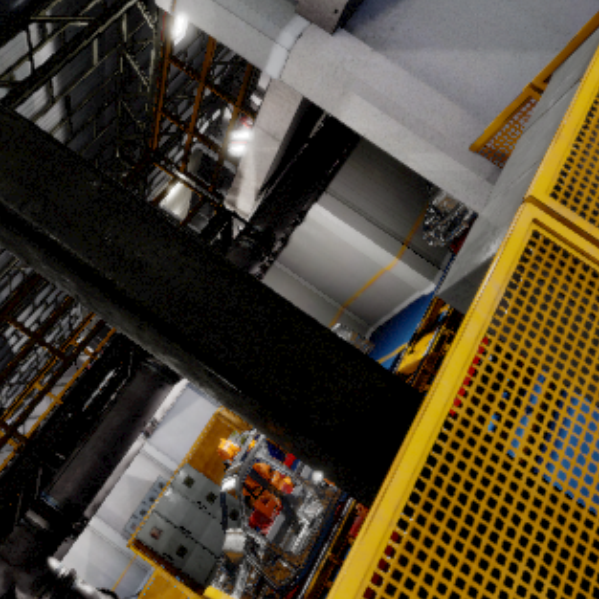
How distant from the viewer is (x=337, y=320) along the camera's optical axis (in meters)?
16.7

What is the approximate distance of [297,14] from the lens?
5.36 meters

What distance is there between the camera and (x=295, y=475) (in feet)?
28.7

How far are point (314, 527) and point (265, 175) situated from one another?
15.8 feet

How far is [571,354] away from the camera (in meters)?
2.61

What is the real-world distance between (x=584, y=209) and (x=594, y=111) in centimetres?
51

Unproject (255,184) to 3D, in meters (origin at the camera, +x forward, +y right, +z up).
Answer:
(7.80, -0.59, 1.50)

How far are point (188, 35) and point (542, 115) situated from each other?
1585 cm

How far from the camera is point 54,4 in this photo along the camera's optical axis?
1028cm

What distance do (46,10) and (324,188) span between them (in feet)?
21.0

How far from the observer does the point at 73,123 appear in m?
14.2

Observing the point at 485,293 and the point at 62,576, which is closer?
the point at 485,293

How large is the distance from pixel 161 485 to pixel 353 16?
26778 mm

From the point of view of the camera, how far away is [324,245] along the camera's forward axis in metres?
14.9

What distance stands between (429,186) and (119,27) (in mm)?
7802

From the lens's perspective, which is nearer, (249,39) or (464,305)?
(464,305)

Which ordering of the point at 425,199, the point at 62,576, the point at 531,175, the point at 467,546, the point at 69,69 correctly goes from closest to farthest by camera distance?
the point at 467,546
the point at 531,175
the point at 62,576
the point at 69,69
the point at 425,199

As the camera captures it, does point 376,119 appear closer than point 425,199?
Yes

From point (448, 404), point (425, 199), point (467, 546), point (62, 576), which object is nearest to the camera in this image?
point (467, 546)

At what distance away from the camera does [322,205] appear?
44.6 ft

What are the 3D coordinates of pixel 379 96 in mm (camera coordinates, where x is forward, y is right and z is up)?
(5307, 679, 1779)

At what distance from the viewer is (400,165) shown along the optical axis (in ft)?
48.2

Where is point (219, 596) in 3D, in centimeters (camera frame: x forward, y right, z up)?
(333, -44, -156)
